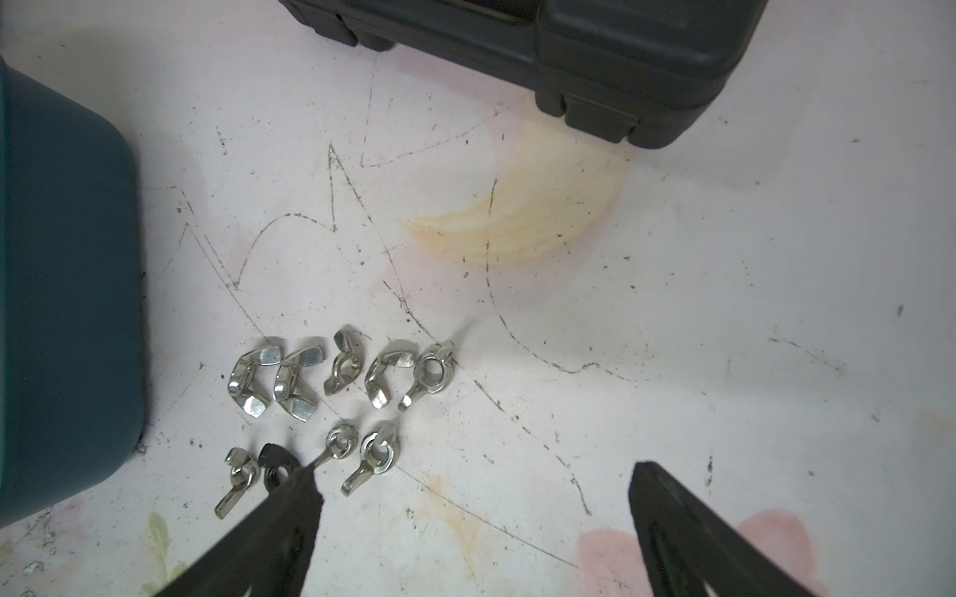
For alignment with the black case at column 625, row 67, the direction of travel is right.
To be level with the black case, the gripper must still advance 79 mm.
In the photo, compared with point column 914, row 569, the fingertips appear higher.
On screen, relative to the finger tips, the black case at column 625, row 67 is higher.
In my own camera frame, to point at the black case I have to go up.
